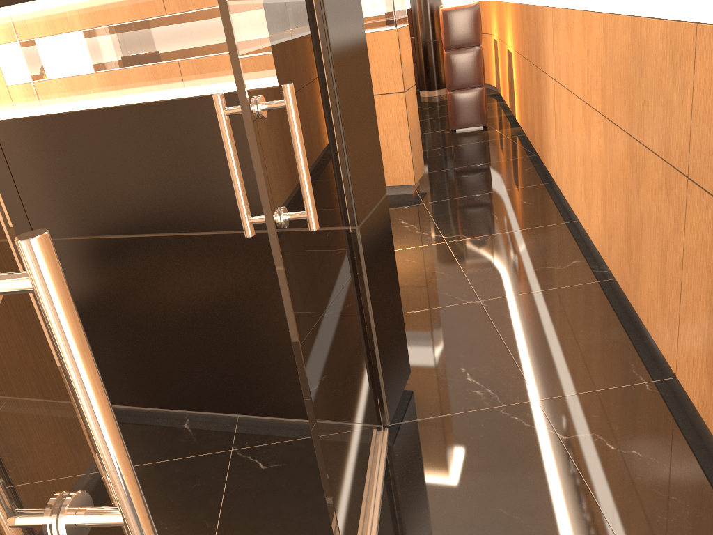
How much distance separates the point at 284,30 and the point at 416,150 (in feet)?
13.9

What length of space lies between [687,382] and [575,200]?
7.03ft

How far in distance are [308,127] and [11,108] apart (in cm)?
149

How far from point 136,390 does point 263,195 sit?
199cm

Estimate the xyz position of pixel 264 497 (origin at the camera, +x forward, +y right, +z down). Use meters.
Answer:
(2.36, -0.35, 0.88)

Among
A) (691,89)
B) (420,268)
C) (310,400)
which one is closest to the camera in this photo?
(310,400)

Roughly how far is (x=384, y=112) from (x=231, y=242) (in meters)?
3.37

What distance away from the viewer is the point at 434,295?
3.73m

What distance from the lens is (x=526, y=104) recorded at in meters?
6.56

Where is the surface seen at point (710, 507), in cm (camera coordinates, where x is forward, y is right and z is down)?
(201, 115, 78)

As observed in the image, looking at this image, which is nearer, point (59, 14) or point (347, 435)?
point (347, 435)

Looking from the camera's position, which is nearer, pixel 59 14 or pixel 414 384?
pixel 59 14

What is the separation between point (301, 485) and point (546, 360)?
4.26 feet

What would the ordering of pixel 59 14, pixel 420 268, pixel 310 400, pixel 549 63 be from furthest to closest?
pixel 549 63
pixel 420 268
pixel 59 14
pixel 310 400

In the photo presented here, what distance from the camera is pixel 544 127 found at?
5.39m

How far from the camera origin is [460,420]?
2.61 m

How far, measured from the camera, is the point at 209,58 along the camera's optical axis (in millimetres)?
2129

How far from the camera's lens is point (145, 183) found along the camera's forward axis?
2.42 metres

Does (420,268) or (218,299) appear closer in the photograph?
(218,299)

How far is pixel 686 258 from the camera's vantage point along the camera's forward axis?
226cm

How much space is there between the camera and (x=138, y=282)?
8.68 ft

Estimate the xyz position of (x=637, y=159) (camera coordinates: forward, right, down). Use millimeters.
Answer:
(2761, 1256, -484)

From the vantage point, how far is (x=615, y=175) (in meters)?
3.17
